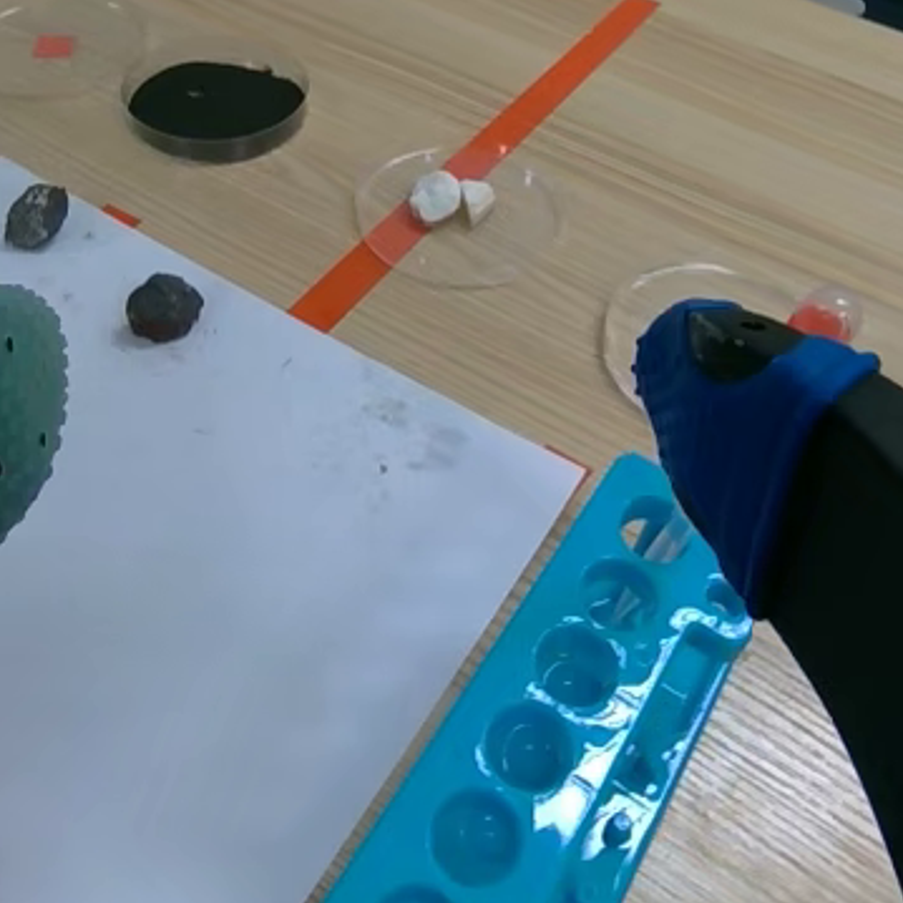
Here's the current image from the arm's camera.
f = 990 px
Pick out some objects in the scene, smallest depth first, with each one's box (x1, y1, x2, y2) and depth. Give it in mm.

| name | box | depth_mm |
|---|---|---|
| dark gray rock | [126, 274, 204, 342] | 366 |
| dark gray rock | [5, 184, 70, 249] | 394 |
| clear petri dish | [601, 262, 797, 407] | 408 |
| white stone | [407, 171, 463, 226] | 423 |
| white stone | [460, 181, 496, 229] | 428 |
| clear petri dish | [355, 148, 561, 287] | 434 |
| petri dish with black powder | [123, 38, 309, 163] | 475 |

